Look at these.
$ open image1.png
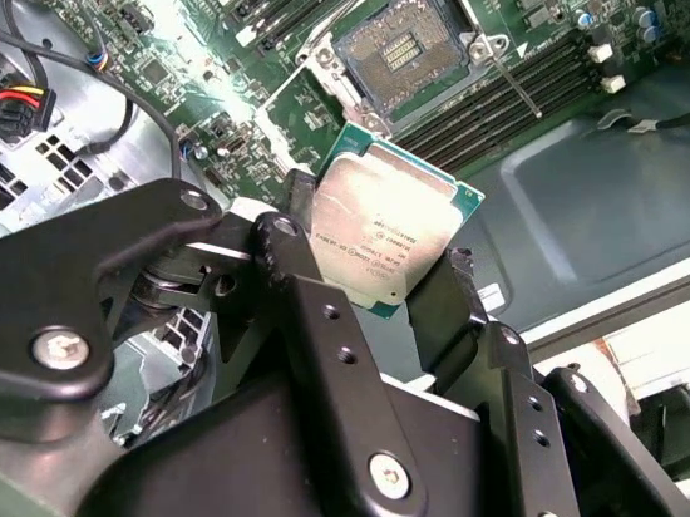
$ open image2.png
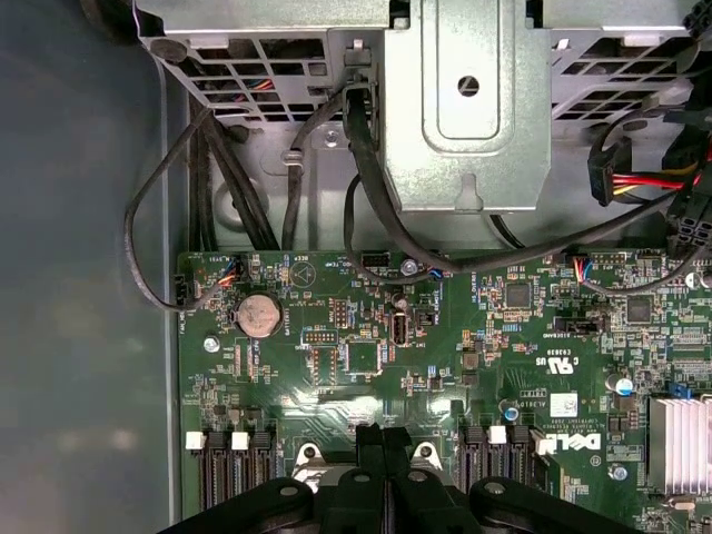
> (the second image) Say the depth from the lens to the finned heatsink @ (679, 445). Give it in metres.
It's about 0.200 metres away.
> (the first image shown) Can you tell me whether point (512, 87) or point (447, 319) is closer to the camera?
Looks like point (447, 319).
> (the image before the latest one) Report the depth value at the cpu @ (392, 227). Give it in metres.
Close to 0.144 metres.
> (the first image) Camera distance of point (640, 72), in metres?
0.283 metres or so.
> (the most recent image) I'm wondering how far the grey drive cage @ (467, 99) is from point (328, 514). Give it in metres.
I'd say 0.112 metres.
